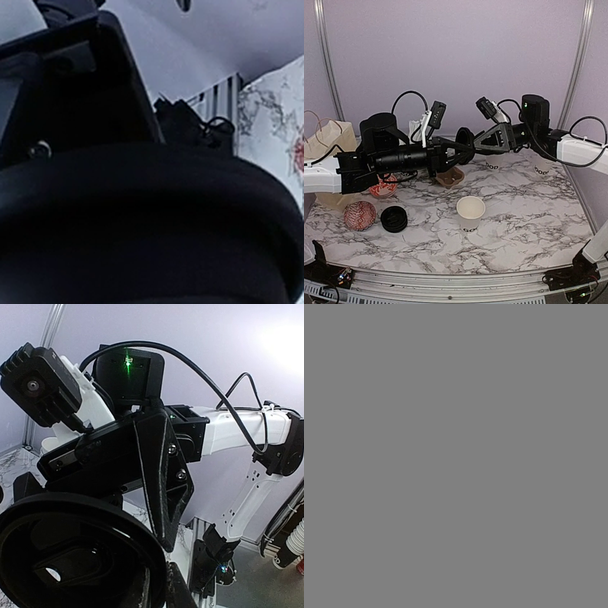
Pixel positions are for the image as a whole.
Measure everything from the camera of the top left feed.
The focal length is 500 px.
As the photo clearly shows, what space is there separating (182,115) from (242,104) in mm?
181

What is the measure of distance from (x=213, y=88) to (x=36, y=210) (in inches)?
31.03

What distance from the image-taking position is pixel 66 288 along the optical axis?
2.69 inches

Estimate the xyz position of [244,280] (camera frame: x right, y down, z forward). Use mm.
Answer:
(15, 20, 77)

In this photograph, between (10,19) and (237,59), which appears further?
(237,59)

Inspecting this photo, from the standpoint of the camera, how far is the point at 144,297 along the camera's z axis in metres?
0.069

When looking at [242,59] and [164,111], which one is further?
[242,59]

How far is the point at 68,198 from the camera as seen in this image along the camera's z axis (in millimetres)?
70

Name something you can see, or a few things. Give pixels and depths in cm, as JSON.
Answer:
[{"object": "lid", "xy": [98, 251], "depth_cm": 7.1}]

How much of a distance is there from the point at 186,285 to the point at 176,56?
2.503ft

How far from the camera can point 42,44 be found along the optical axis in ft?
0.517

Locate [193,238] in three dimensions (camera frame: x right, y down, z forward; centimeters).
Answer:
(0.6, 1.3, 7.5)

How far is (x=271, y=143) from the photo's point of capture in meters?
0.644

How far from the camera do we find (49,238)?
7.2 cm

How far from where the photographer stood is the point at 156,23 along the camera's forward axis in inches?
30.56

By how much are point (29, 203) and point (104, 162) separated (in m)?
0.013

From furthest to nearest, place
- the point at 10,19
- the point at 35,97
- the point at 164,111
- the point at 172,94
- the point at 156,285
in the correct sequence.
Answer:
the point at 172,94 → the point at 164,111 → the point at 10,19 → the point at 35,97 → the point at 156,285

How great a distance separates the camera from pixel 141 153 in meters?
0.075
